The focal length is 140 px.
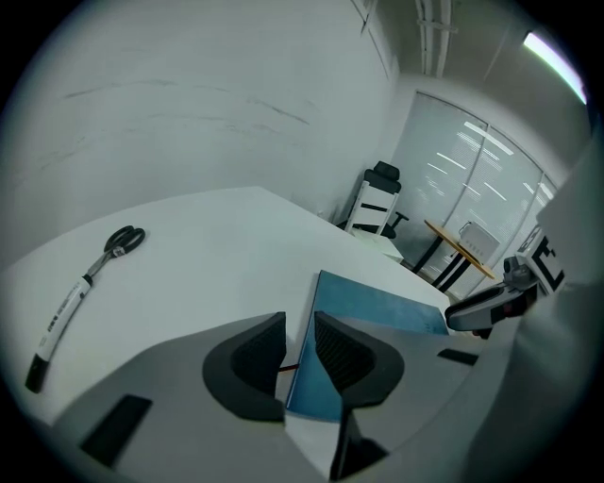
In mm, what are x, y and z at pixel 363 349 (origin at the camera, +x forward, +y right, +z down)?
(50, 27, 46)

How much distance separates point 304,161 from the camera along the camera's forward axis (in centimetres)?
83.8

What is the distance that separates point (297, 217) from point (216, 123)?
0.469m

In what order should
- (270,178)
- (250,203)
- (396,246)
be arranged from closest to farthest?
(250,203) → (270,178) → (396,246)

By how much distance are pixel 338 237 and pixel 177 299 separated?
0.280 m

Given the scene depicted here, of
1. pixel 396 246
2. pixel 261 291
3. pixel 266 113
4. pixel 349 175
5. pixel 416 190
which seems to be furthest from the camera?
pixel 396 246

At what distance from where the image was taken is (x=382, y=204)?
2.736ft

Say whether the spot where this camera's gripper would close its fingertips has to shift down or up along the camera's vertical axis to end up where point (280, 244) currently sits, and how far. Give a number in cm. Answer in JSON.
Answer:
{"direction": "up", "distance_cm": 4.9}

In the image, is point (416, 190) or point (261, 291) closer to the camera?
point (261, 291)

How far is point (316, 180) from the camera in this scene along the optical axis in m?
1.056

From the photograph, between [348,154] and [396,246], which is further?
[396,246]

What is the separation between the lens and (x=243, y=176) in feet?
1.934

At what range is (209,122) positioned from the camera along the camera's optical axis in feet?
1.151

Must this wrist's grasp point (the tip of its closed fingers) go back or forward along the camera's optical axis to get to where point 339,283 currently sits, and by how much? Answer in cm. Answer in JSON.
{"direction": "forward", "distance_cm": 6.3}

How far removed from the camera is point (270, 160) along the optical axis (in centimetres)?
64.8

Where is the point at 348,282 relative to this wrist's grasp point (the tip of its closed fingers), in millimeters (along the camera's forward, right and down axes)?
(67, 54, -1)

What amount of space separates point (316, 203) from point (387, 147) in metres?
1.551

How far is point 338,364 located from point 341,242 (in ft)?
0.754

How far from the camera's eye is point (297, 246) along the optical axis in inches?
9.15

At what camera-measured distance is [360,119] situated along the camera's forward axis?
1.011 meters

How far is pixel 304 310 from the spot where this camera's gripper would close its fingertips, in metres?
0.038

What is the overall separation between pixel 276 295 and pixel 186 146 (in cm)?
55.1

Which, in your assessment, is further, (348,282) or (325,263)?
(325,263)

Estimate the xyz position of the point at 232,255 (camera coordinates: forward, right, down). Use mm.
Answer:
(180, -91, 17)

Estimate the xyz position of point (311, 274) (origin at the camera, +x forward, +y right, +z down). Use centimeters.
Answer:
(18.8, 1.5, 4.4)

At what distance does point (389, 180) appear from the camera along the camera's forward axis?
159.3 centimetres

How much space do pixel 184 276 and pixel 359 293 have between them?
0.207 meters
